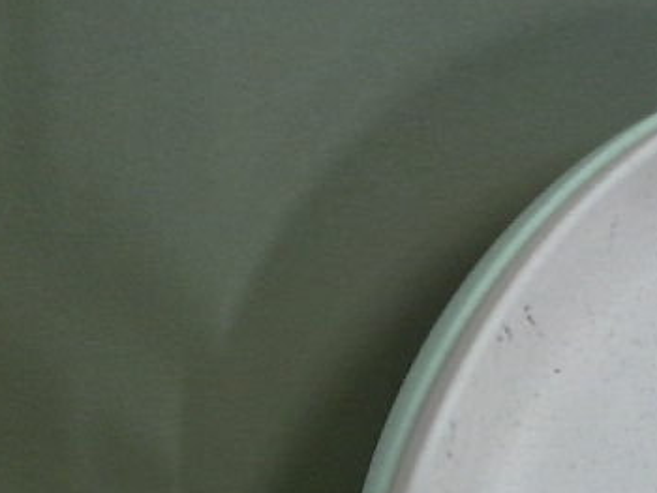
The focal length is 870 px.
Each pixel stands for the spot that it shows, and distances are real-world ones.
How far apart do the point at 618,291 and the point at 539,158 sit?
33mm

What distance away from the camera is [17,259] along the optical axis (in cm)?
15.0

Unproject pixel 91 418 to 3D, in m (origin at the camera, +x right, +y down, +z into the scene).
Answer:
(-0.042, 0.031, 0.158)

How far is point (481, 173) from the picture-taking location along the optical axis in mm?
183

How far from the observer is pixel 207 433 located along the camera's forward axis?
0.545 feet

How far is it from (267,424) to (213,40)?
7.3 cm

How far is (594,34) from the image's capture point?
0.190 m

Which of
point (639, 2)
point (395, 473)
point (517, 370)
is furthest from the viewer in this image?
point (639, 2)

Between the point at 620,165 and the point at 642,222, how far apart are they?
2.6 centimetres

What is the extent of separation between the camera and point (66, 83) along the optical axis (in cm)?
15.1

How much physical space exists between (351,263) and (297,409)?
3.1cm

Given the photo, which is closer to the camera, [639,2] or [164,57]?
[164,57]

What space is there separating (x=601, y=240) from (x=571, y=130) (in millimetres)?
31

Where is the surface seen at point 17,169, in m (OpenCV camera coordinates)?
(-0.051, -0.013, 0.149)

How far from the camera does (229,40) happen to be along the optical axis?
0.160m

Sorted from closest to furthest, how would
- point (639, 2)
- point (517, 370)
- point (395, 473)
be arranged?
1. point (395, 473)
2. point (517, 370)
3. point (639, 2)

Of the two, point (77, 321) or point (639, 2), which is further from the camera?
point (639, 2)

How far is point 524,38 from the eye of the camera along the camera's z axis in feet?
0.601

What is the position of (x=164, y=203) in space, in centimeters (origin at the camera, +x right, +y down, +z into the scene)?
(-2.9, -0.8, 15.9)

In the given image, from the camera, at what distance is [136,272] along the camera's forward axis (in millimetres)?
158

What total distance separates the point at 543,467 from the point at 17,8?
0.436ft

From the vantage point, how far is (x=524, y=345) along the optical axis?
6.71 inches
